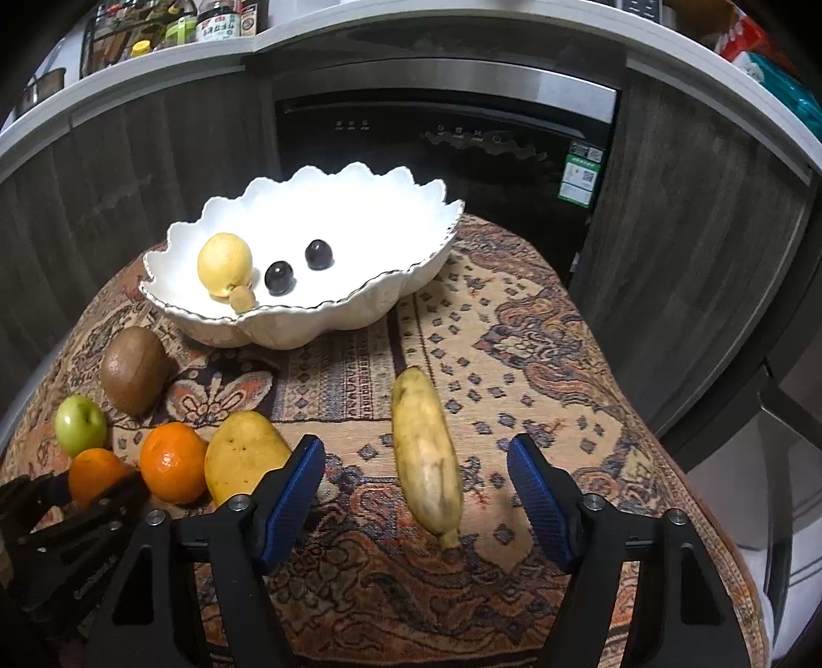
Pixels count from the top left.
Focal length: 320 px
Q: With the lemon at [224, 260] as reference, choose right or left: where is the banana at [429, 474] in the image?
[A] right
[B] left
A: [A]
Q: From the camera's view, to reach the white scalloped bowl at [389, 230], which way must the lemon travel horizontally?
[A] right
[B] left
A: [A]
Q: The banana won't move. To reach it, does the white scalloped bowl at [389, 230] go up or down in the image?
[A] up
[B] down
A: [B]
